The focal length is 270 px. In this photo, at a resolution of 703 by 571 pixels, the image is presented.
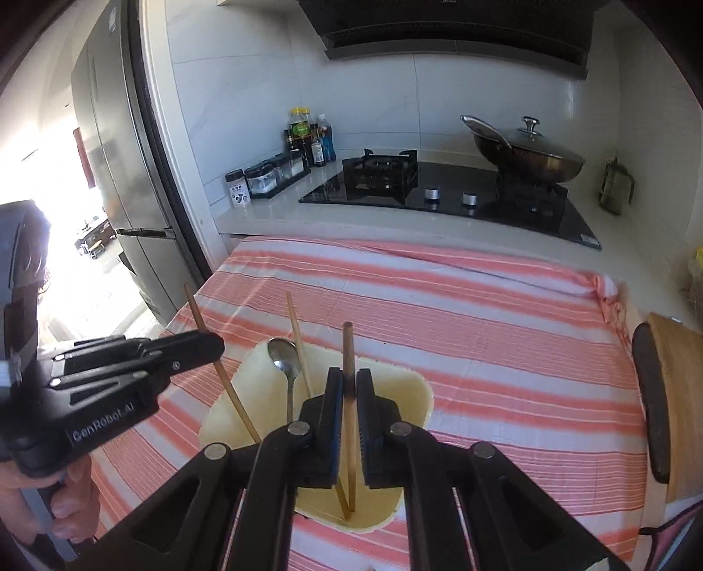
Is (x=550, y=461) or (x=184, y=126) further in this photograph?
(x=184, y=126)

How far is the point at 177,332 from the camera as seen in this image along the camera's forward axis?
44.4 cm

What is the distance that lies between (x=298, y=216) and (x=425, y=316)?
37.7cm

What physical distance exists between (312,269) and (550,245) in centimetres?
48.3

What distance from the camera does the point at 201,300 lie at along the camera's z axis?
504 mm

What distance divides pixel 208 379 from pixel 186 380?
45mm

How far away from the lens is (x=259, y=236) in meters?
0.636

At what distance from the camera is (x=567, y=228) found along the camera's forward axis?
17.56 inches

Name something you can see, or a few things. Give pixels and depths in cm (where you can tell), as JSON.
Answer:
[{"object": "shiny metal spoon", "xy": [284, 356], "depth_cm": 23.0}, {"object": "dark wok", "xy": [527, 158], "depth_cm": 42.0}, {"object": "loose chopstick", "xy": [295, 325]}, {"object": "glossy black glass stove", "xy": [440, 193]}, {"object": "wooden board", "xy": [677, 395]}]

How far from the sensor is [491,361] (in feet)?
1.046

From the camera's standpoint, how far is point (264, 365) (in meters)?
0.228

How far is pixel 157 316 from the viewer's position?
1722 mm

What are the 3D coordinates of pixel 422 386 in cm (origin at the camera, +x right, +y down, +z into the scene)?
(5.6, 6.1, 18.6)

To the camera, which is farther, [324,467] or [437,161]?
[437,161]

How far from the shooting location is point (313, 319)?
41.9 centimetres

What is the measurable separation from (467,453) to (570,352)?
0.378 meters

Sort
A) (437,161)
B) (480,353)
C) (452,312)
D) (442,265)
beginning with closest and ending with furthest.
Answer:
(480,353) → (452,312) → (442,265) → (437,161)

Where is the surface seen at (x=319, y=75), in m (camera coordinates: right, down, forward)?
(-0.106, -0.892, 0.769)
